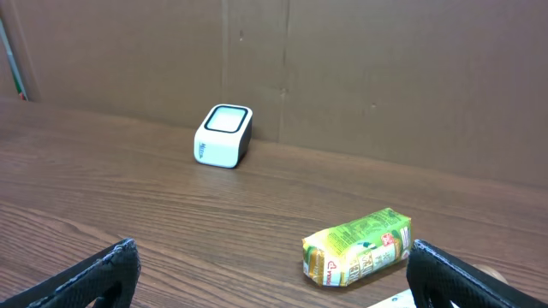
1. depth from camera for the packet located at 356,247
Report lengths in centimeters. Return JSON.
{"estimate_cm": 29.6}
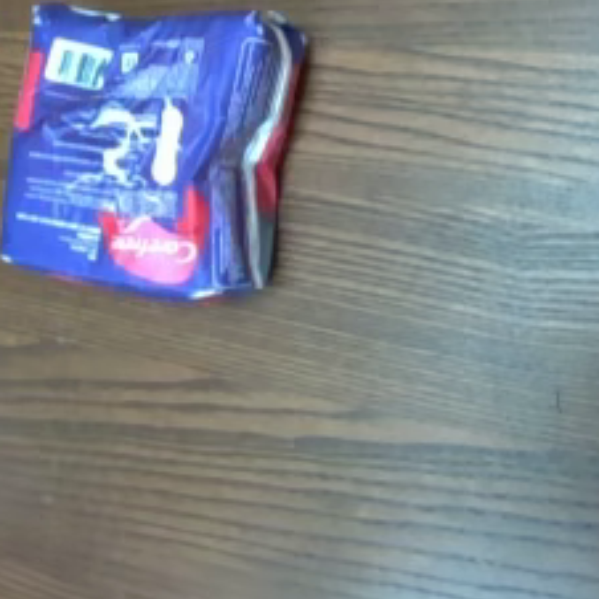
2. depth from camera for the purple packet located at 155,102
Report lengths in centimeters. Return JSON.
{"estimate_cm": 37.1}
